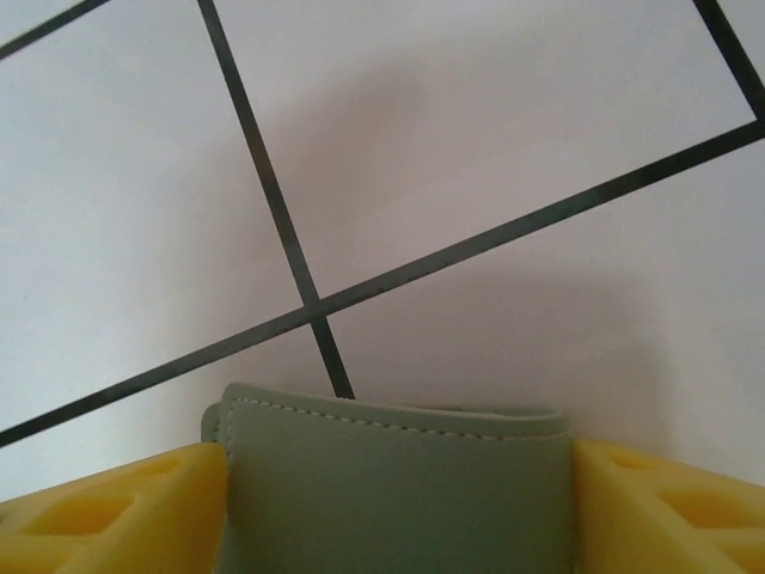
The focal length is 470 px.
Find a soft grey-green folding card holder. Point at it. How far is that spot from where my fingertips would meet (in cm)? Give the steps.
Where the fingertips would meet: pixel (392, 466), depth ~ 9.3 cm
Soft grey-green folding card holder: pixel (343, 484), depth ~ 8.5 cm
Forward = object depth - fingertip depth = 8.5 - 9.3 = -0.8 cm
Right of the fingertips ~ -0.9 cm
Down from the fingertips ~ 0.1 cm
Total distance = sqrt(forward**2 + right**2 + down**2) = sqrt((-0.8)**2 + (-0.9)**2 + 0.1**2) = 1.2 cm
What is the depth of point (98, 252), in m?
0.12
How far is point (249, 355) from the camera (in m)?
0.11
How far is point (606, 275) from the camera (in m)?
0.10
